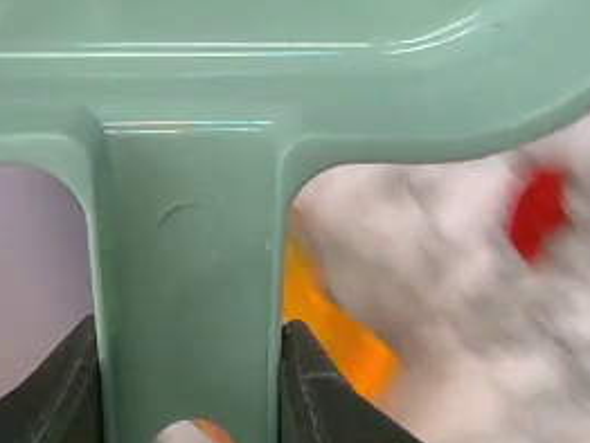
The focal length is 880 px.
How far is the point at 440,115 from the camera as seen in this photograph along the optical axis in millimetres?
119

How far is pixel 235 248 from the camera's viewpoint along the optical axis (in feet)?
0.389

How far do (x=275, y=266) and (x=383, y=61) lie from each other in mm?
36

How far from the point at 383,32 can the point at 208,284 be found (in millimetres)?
48

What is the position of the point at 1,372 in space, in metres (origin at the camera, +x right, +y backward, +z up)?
(-0.187, -0.549, -0.096)

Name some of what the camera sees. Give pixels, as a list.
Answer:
- orange packet (329, 324)

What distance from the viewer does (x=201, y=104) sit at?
0.392 feet

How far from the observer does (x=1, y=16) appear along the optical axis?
0.421ft

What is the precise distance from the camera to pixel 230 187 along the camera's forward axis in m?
0.117

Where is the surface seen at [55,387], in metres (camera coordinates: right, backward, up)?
(-0.029, -0.106, -0.020)

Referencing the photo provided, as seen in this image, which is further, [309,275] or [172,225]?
[309,275]

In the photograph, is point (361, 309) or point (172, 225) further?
point (361, 309)

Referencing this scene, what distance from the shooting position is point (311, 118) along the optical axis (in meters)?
0.118

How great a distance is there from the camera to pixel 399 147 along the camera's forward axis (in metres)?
0.115

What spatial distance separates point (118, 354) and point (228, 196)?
2.7 cm

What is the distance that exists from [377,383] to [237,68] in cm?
37.1

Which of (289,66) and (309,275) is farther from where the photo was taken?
(309,275)

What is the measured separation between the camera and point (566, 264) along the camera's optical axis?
494 mm
